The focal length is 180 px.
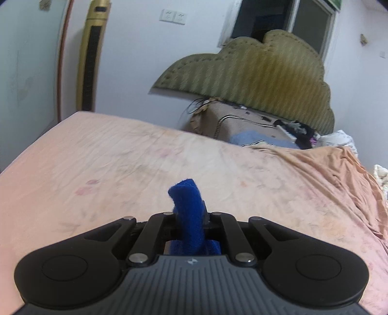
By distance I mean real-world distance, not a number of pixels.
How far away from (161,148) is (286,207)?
366mm

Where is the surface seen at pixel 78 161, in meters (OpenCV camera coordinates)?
(-0.256, 0.001, 0.351)

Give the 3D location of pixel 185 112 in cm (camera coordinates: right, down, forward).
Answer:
(-5.7, -37.3, 135.2)

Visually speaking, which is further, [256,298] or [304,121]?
[304,121]

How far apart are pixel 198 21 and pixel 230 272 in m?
1.39

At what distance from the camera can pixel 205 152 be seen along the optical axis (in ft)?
1.75

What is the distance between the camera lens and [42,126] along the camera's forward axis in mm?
913

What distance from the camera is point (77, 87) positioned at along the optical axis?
0.86 meters

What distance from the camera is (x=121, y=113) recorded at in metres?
1.27

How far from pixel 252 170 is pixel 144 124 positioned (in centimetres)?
37.4

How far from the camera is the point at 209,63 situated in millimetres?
1159

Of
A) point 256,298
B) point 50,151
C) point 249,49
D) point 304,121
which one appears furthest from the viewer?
point 304,121

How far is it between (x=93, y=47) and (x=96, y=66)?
12.1 cm

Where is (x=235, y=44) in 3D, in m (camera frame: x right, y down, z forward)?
(0.316, -0.847, 1.102)

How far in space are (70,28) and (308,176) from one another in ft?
5.37

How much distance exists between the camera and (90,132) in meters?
0.46

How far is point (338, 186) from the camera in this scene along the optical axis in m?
0.54

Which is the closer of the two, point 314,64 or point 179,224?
point 179,224

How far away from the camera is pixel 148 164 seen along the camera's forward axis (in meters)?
0.42

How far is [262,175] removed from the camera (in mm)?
516

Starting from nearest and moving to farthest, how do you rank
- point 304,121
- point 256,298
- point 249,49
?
point 256,298 → point 249,49 → point 304,121

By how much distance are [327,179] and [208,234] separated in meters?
0.71

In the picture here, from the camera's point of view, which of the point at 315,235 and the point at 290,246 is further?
the point at 315,235
